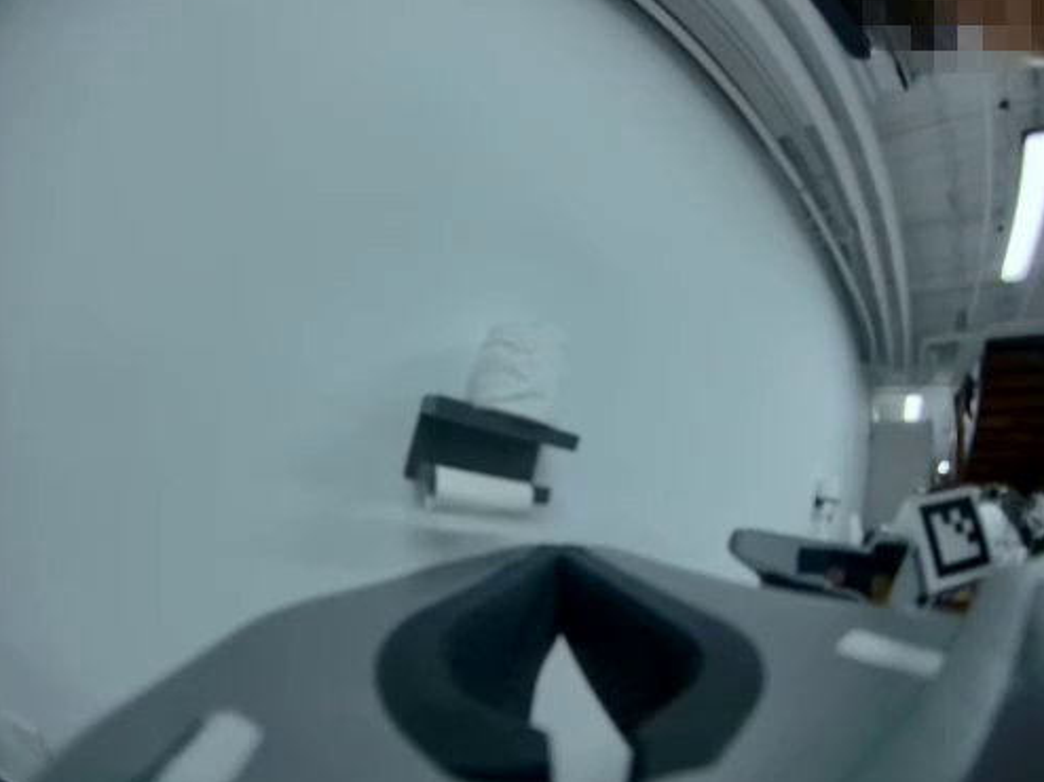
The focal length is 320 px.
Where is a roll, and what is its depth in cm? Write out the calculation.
Position in the image: (514, 364)
Edges: (506, 411), (527, 322)
Span in the image = √((527 - 506)² + (411 - 322)²) = 91 px
Physical span ≈ 9.9 cm
Depth = focal length · physical span / span in the image = 320 · 9.9 / 91 = 34.8 cm
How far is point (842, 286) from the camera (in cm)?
197.3
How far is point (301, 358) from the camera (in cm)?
29.4
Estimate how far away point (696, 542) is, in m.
0.669
